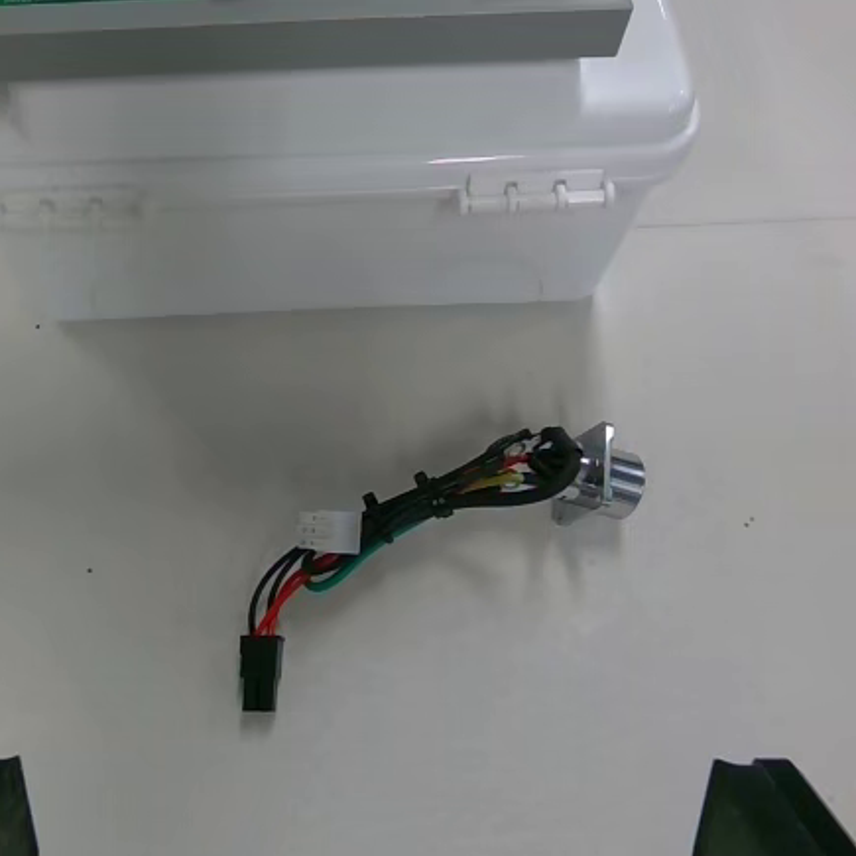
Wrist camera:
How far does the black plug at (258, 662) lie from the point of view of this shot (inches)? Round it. Roughly 10 inches from the viewpoint.
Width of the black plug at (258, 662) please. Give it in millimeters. Approximately 13 millimeters.
